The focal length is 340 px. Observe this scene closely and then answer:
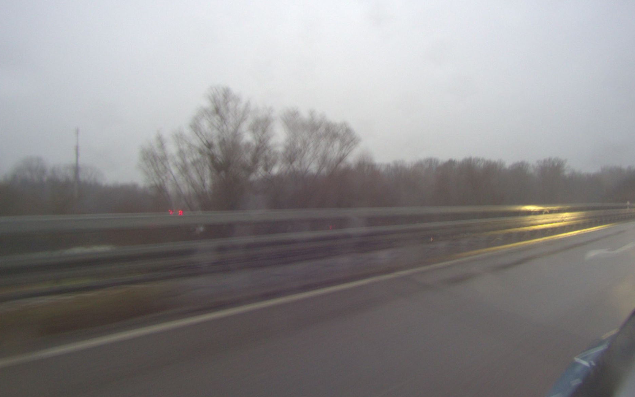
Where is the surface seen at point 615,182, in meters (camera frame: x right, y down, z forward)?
(48.79, -2.60, 55.21)

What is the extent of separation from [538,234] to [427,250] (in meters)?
7.25

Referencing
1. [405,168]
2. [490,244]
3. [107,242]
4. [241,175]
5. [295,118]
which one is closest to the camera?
[295,118]

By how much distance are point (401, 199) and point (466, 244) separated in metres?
27.0

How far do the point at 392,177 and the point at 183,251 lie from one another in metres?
26.0

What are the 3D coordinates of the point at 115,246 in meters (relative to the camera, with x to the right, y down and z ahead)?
(-2.55, 0.58, 4.25)

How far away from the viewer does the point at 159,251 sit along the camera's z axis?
123 ft

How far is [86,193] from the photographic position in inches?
1132

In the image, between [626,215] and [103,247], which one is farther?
[626,215]

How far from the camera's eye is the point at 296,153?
39974mm

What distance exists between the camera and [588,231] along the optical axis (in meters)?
15.3

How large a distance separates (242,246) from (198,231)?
27.4 metres

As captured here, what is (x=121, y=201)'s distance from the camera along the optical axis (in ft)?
140

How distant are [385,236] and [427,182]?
3007cm

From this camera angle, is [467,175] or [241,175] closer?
[467,175]

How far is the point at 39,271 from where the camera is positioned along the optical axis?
4408 cm

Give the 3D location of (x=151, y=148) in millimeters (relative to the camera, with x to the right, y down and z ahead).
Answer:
(-28204, -8150, 56624)

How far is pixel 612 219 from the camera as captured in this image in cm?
2278

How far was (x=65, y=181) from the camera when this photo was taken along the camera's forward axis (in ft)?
91.2

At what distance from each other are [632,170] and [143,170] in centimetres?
8688

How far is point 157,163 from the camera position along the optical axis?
48613mm

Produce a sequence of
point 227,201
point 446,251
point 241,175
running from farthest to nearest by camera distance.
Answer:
point 227,201 → point 241,175 → point 446,251

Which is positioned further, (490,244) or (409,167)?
(409,167)
